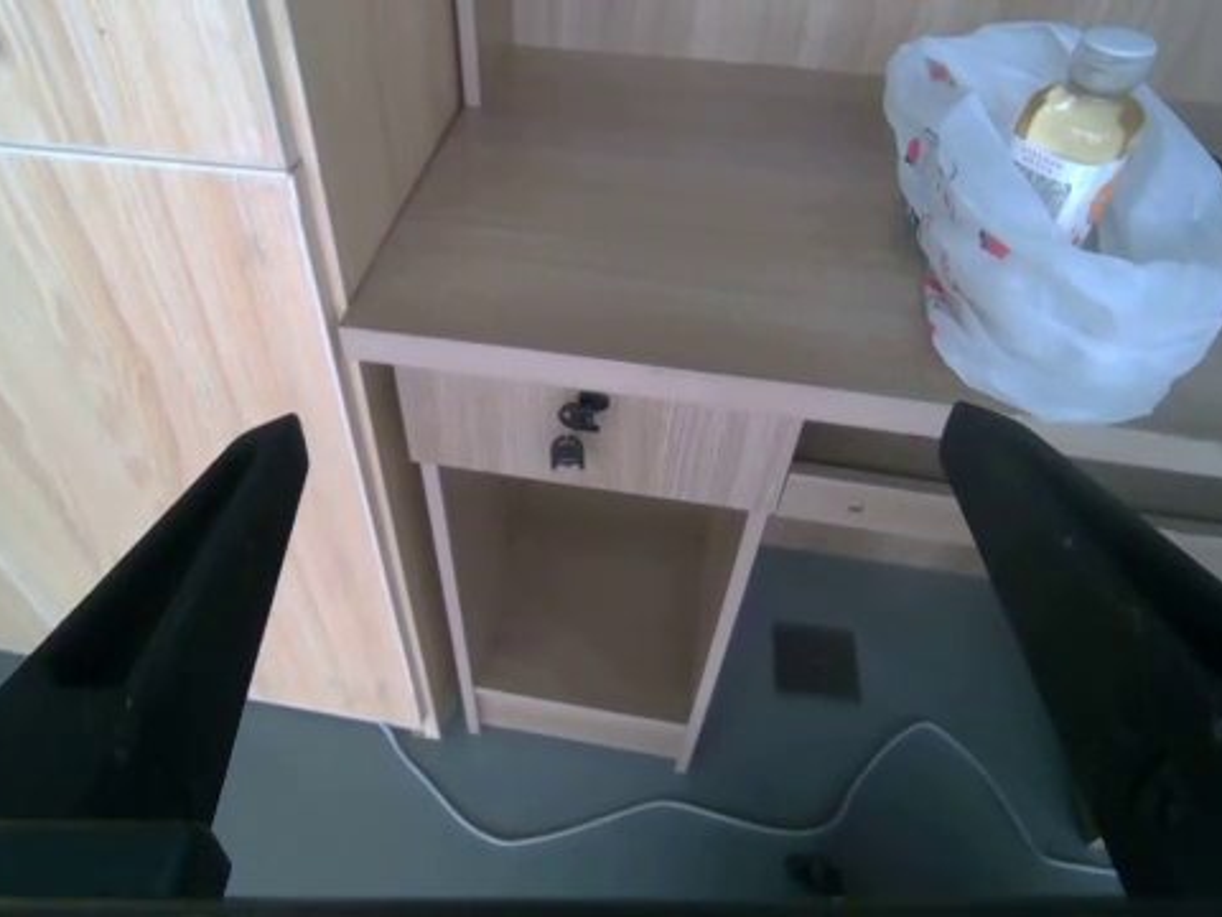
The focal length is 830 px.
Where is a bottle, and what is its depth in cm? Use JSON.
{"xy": [1083, 118], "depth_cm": 47.3}
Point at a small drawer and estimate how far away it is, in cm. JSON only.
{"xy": [675, 449], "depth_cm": 60.5}
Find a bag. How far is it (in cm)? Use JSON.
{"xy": [1070, 327], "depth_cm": 47.0}
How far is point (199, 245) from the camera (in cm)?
52.6
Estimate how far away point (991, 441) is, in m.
0.117
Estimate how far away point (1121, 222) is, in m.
0.597
